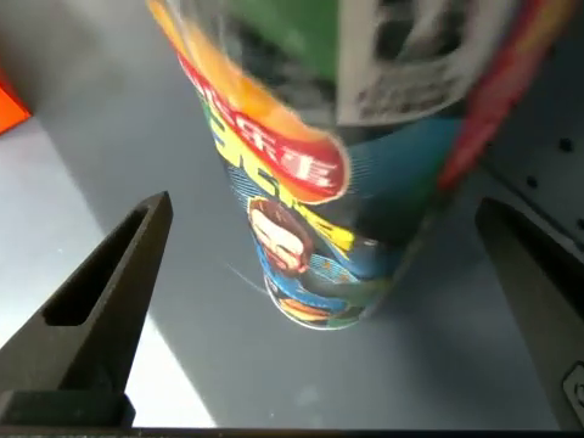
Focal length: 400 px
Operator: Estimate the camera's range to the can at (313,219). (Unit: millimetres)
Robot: 94 mm
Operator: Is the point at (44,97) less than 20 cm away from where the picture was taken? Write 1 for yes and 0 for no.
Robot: 0
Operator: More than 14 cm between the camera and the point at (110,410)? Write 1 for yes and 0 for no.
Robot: 0
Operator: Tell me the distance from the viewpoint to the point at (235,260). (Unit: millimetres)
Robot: 246 mm
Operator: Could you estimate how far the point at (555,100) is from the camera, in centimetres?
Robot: 14.0 cm
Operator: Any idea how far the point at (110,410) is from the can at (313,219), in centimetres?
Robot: 5.4 cm
